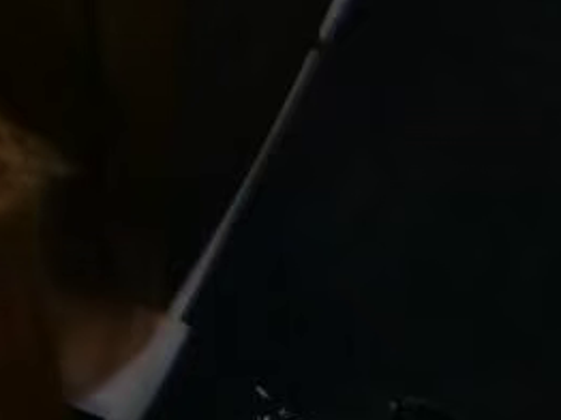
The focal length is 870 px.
The surface at (268, 286) — depth in cm? approximately 85.2 centimetres
Which of the surface at (345, 376) and the surface at (320, 183) is at the front, depth-wise? the surface at (345, 376)
Of the surface at (302, 69) and the surface at (230, 247), which has the smaller depth? the surface at (230, 247)
Tell me the distance from the camera to the surface at (433, 221). Answer in cm. approximately 93.0 centimetres
